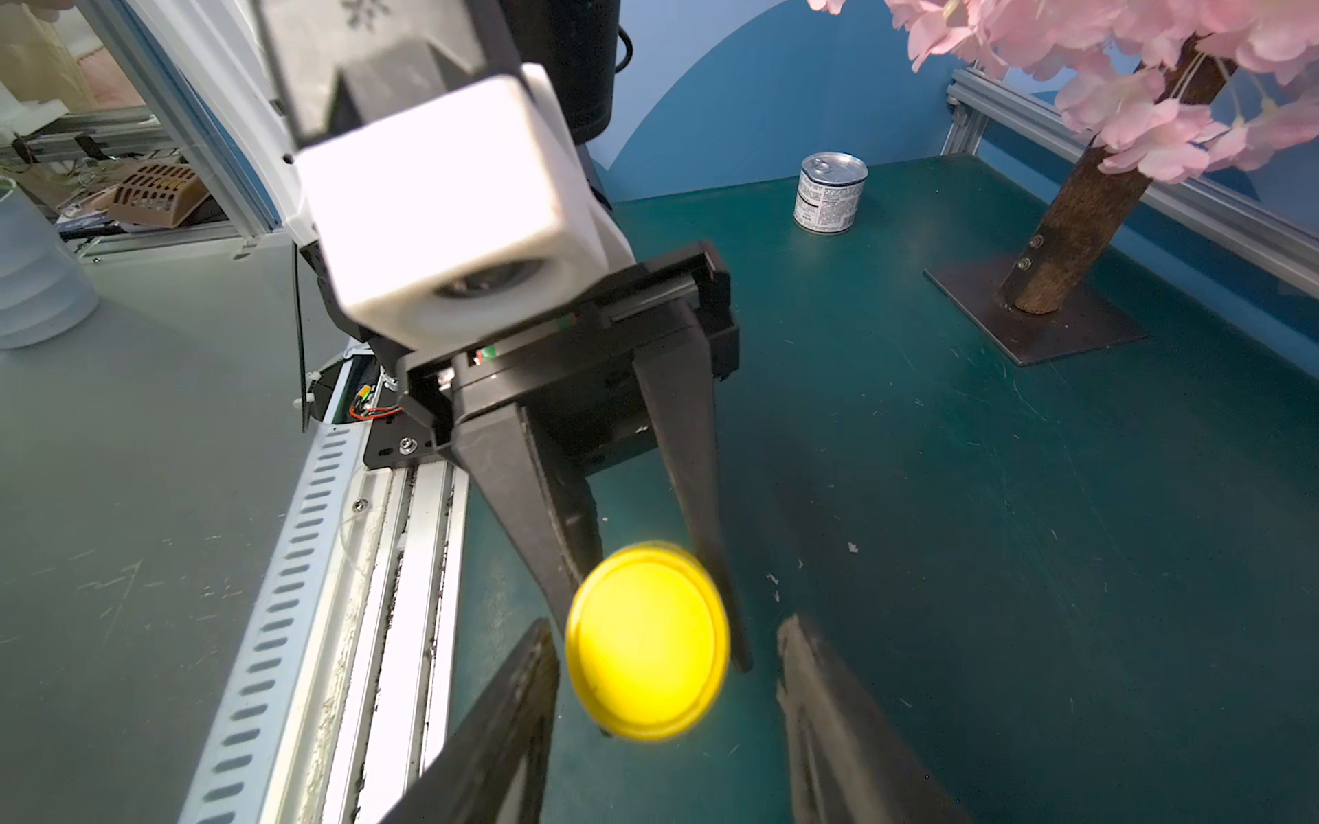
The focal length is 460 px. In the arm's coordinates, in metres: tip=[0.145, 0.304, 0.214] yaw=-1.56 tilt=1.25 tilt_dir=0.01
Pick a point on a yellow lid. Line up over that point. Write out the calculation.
Yellow lid: pixel (648, 622)
Where the gripper would land: (663, 651)
Error right in the picture ≈ -0.003 m
Error up in the picture ≈ 0.003 m
Picture right, in the arm's axes = (cos(yaw), sin(yaw)) = (cos(-1.56), sin(-1.56)) = (0.011, -1.000)
Picture up, in the arm's axes = (-sin(yaw), cos(yaw)) = (1.000, 0.011)
Move = error right × picture right + error up × picture up = -0.003 × (0.011, -1.000) + 0.003 × (1.000, 0.011) = (0.003, 0.003) m
Target = tip + move = (0.145, 0.304) + (0.003, 0.003) = (0.148, 0.307) m
Length of the move = √(0.003² + 0.003²) = 0.004 m
Lined up before moving (within 0.02 m)? 0.004 < 0.02, so yes
